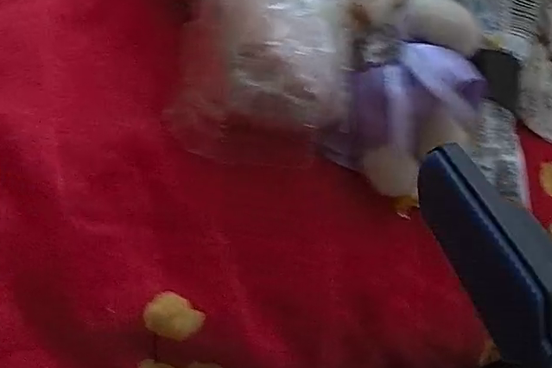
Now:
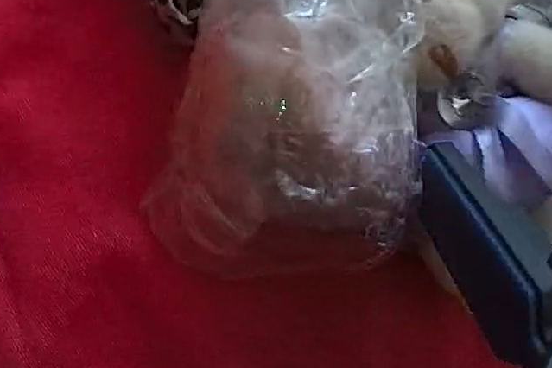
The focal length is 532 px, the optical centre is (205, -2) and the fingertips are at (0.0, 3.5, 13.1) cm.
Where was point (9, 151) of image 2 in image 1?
[73, 76]
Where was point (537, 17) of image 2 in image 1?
out of view
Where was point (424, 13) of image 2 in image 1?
out of view
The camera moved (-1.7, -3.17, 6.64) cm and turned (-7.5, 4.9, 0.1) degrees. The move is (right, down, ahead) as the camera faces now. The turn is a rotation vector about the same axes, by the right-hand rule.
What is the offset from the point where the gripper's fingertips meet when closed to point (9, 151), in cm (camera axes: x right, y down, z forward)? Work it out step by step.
Same point in image 1: (73, 76)
Lens distortion: noticeable, but triangulation still works here
With the camera's turn undone = (73, 76) rotated by (7.5, -4.9, -0.1) degrees = (25, 7)
Shift in y = 7 − 151 = -144 px
Pixels from centre = 7 − (-2) = 9 px
Depth = (focal length × move down − pixels from centre × move ahead) / shift = (532 × (-3.17) − 9 × 6.64) / (-144) = (-1686.44 − 59.76) / (-144) = -1746.2 / (-144) = 12.1 cm
Right of the camera ≈ -4.8 cm
Down from the camera ≈ 3.8 cm
Offset = (right, down, depth) − fingertips = (-4.8, 3.8, 12.1) − (0.0, 3.5, 13.1) = (-4.8, 0.3, -1.0) cm
Between the fingers? maybe
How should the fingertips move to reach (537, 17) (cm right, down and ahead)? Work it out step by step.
Same point in image 1: out of view, so can't triangulate
Estimated depth ≈ 12.5 cm
Right of the camera ≈ 9.1 cm
Down from the camera ≈ 0.5 cm
Offset = (right, down, depth) − fingertips = (9.1, 0.5, 12.5) − (0.0, 3.5, 13.1) = (9.1, -3.0, -0.6) cm
Between the fingers? no
